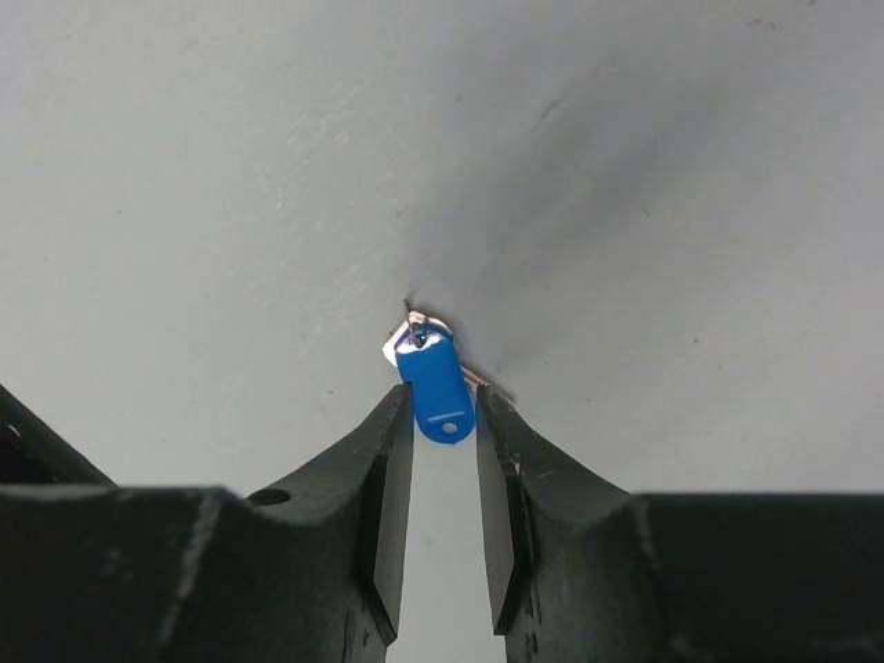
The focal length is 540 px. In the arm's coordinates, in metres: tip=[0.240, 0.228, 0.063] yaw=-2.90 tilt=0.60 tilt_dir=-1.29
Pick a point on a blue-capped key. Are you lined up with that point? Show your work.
Blue-capped key: at (428, 362)
Going straight down, the gripper lands at: (449, 348)
Gap right in the image ≈ -0.007 m
Gap up in the image ≈ -0.006 m
Image right, in the arm's axes = (cos(yaw), sin(yaw)) = (cos(-2.90), sin(-2.90)) = (-0.971, -0.239)
Image up, in the arm's axes = (-sin(yaw), cos(yaw)) = (0.239, -0.971)
Move = gap right × image right + gap up × image up = -0.007 × (-0.971, -0.239) + (-0.006) × (0.239, -0.971) = (0.005, 0.007) m
Goal = tip + move = (0.240, 0.228) + (0.005, 0.007) = (0.245, 0.235) m
Length of the move = √(0.005² + 0.007²) = 0.009 m
Lined up (within 0.02 m)? 0.009 < 0.02, so yes
